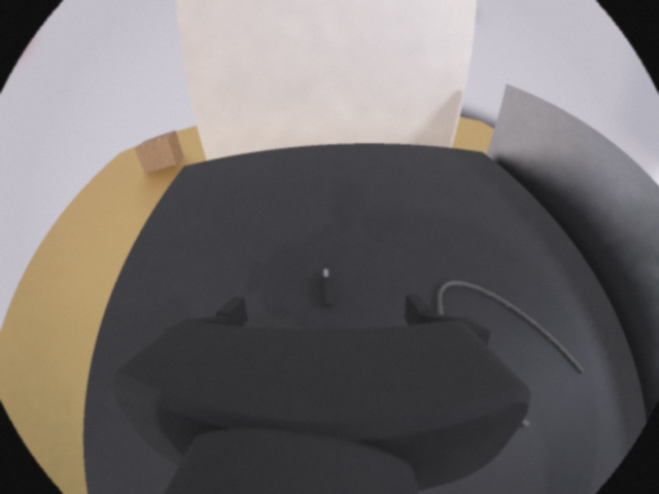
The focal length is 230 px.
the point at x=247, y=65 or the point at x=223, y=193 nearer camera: the point at x=223, y=193
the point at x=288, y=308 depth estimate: 19.9 centimetres
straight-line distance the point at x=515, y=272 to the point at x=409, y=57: 57.3 centimetres
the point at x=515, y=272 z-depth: 21.8 centimetres
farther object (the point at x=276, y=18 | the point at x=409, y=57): the point at x=409, y=57
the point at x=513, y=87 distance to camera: 32.6 centimetres
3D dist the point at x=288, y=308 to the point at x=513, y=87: 68.2 centimetres
